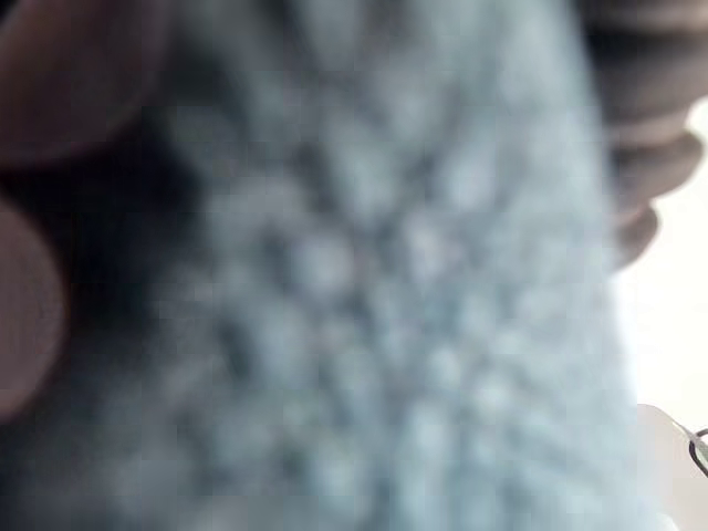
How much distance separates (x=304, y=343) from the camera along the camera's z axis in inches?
2.47

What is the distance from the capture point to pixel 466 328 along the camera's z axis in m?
0.072

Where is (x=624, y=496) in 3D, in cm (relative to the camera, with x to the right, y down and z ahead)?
(8.4, 7.0, 10.5)

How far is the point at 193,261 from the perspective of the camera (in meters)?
0.058

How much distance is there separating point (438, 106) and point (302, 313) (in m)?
0.052

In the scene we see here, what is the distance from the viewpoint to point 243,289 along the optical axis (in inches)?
2.42

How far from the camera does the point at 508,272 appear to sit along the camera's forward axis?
76 mm

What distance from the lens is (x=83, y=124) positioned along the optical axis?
0.049 m

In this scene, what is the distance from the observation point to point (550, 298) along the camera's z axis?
0.261 ft

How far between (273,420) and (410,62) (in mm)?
74

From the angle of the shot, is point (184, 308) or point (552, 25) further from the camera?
point (552, 25)

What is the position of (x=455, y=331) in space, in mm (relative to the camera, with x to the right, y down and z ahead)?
(20, 12, 71)

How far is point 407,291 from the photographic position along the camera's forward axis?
0.218ft

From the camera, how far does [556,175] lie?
0.079 m

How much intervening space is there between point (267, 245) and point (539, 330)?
65 millimetres

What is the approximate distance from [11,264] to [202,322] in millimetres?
26

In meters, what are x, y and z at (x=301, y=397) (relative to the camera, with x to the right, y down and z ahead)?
(-0.011, 0.021, 0.058)

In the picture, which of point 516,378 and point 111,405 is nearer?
point 111,405

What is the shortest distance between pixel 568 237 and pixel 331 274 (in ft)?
0.195
